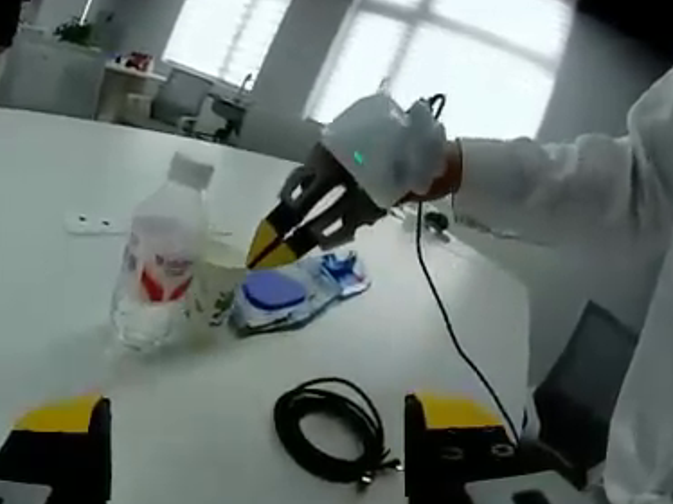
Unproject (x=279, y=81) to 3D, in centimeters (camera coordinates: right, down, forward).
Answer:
(-45.1, -148.4, 305.5)

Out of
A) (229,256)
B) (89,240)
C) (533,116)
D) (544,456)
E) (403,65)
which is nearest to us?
(229,256)

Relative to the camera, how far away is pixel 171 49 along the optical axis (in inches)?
147.70

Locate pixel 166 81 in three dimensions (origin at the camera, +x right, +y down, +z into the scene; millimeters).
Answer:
(-1404, -1468, 2772)

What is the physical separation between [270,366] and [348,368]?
107mm

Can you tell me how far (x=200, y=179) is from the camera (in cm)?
25.2

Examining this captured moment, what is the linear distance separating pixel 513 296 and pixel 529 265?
0.994 m

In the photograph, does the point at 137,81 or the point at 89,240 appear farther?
the point at 137,81

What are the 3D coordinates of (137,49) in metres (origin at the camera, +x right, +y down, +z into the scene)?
(-2.561, -2.754, 4.057)

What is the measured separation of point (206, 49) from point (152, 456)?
4.215m

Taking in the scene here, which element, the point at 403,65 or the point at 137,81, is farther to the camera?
the point at 137,81

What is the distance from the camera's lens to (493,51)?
224.0cm

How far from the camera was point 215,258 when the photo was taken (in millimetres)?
322

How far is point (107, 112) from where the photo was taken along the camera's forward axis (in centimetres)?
288.2

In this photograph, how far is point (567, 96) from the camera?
2.022 meters

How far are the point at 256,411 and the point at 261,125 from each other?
3165 mm

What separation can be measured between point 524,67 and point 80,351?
9.106ft

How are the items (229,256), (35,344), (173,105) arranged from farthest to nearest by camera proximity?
1. (173,105)
2. (229,256)
3. (35,344)

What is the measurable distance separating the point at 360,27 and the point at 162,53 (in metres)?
2.661

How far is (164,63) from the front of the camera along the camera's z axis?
3.809 m

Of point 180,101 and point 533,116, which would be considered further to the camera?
point 180,101

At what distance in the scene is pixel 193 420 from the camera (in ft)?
0.859

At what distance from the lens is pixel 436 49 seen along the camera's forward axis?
2437 mm
